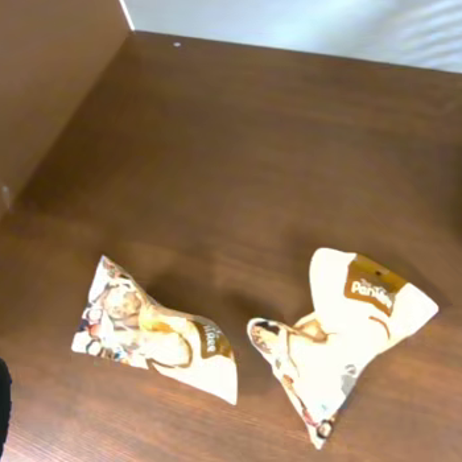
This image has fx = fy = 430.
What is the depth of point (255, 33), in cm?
75.9
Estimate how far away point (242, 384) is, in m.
0.49
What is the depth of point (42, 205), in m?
0.65
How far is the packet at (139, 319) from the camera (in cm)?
50.7
